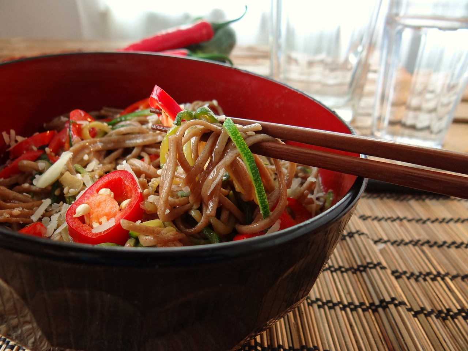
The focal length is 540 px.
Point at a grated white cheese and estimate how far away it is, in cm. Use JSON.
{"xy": [52, 171], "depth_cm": 20.4}
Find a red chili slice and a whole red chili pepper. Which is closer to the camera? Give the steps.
Red chili slice: at (93, 198), depth ≈ 18.7 cm
Whole red chili pepper: at (181, 37), depth ≈ 38.4 cm
Comparison: 18.7 < 38.4
Answer: red chili slice
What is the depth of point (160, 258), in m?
0.136
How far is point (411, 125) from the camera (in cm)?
32.9
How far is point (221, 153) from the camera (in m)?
0.182
